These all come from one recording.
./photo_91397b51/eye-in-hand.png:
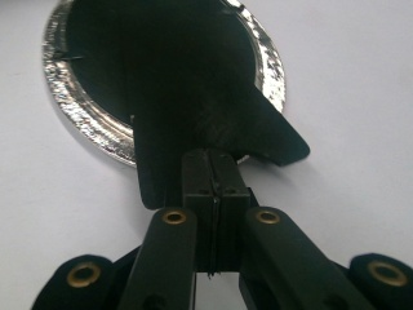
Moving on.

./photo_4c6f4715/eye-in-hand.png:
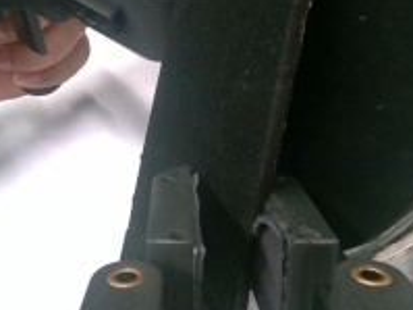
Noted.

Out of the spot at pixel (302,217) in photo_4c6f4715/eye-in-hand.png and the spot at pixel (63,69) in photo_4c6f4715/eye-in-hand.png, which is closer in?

The spot at pixel (302,217) in photo_4c6f4715/eye-in-hand.png is the nearer one.

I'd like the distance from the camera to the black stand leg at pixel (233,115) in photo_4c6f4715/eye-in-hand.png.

Its depth is about 3in.

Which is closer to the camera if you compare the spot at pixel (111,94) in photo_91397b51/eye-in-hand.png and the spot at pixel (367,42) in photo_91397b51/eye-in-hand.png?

The nearer one is the spot at pixel (111,94) in photo_91397b51/eye-in-hand.png.

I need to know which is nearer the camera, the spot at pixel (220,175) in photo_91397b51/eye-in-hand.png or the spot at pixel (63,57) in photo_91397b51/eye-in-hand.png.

The spot at pixel (220,175) in photo_91397b51/eye-in-hand.png.

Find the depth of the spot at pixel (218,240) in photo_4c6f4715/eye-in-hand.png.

Maybe 4in.

